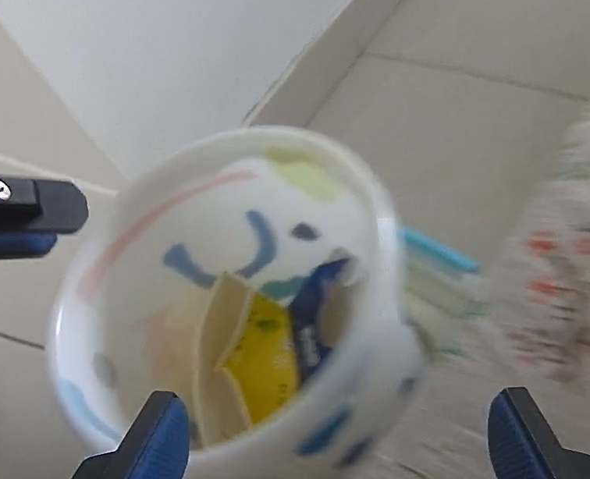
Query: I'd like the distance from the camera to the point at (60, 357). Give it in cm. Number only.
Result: 24.7
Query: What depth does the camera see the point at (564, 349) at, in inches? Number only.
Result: 6.2
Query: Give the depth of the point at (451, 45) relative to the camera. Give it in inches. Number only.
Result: 29.4
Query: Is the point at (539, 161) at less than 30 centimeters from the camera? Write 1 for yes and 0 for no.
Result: 0
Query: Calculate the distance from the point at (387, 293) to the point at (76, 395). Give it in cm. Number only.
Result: 16.4
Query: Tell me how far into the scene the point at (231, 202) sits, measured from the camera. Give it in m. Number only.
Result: 0.338
